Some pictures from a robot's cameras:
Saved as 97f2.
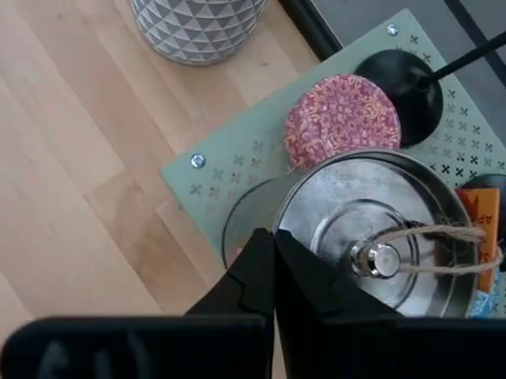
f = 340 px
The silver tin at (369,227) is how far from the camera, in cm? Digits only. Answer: 12.8
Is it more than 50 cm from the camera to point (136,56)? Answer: No
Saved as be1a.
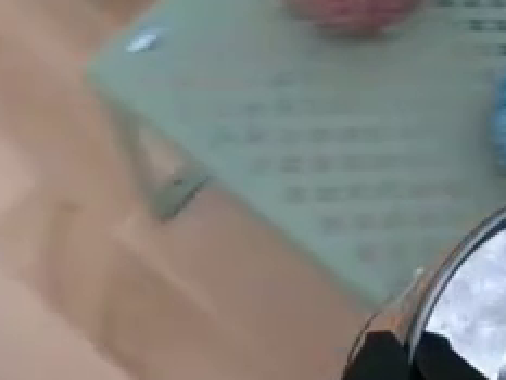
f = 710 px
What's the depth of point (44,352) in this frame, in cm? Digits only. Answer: 35.7
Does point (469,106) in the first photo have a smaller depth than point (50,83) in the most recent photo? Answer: Yes
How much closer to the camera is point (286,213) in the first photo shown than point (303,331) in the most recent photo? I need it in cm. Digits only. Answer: 24.3
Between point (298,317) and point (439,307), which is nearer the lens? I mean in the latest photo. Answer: point (439,307)
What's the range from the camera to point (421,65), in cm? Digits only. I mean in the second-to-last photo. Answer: 23.6
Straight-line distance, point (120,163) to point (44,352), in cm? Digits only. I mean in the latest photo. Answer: 10.7
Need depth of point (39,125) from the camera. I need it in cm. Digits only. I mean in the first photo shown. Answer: 31.7
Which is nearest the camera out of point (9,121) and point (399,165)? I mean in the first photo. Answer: point (399,165)
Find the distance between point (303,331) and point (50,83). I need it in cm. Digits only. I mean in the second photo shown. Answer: 19.5
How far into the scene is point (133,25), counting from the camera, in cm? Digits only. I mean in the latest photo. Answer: 27.2
